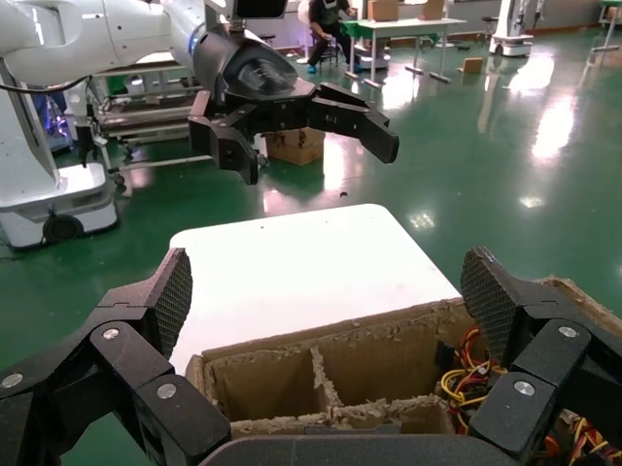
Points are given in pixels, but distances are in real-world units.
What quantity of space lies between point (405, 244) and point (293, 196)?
5.806 ft

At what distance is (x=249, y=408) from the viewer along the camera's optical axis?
1.355 ft

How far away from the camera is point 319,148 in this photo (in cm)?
332.5

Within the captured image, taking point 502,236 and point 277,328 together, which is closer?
point 277,328

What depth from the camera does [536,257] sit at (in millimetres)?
2139

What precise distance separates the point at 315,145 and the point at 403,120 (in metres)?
1.101

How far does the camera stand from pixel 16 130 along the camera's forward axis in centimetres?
193.6

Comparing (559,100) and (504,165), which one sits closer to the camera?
(504,165)

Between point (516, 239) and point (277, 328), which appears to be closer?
point (277, 328)

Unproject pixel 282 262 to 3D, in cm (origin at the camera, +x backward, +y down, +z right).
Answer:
(-98.4, 6.9, -6.8)

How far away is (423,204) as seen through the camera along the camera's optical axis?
2626 millimetres

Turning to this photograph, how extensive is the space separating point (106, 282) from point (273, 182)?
1.306 meters

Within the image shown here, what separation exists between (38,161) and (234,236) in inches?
60.94

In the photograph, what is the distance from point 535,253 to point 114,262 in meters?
2.168

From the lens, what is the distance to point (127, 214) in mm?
2594

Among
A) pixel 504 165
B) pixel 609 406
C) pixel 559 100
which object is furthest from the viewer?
pixel 559 100

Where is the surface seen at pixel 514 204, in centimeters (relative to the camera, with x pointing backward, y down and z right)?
(-259.7, -17.3, 122.7)

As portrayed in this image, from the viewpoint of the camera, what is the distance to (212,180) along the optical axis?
2.976 meters

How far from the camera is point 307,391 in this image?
0.420 meters

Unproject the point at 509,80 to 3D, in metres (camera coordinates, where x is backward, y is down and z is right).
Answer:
(-5.066, -1.805, 2.336)

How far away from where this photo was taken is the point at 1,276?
2.088 metres

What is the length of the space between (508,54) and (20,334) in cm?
679.9

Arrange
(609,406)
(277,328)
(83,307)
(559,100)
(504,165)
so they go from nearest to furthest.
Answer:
(609,406)
(277,328)
(83,307)
(504,165)
(559,100)
